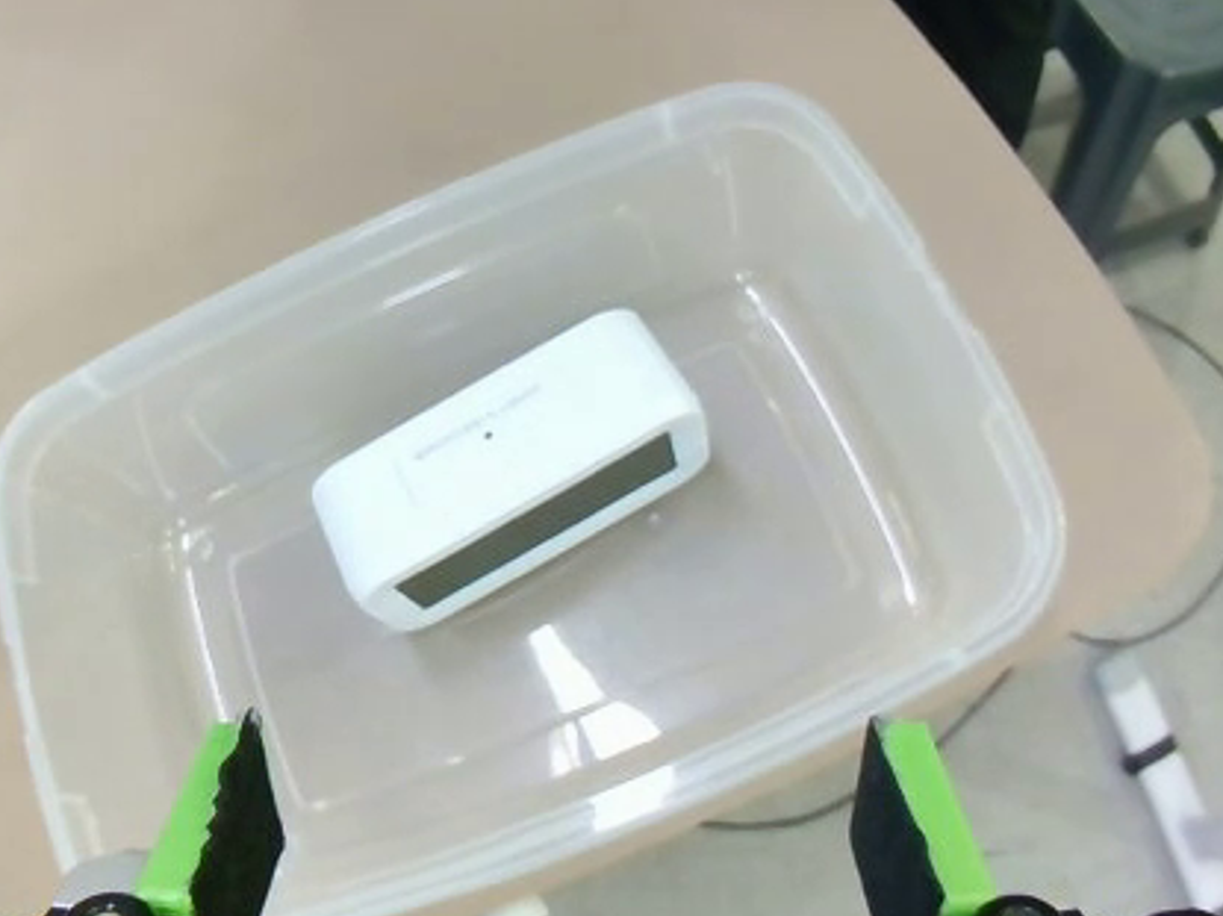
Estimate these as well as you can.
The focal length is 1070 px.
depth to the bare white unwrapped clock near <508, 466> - 35.2cm
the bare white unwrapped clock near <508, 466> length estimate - 13.3cm
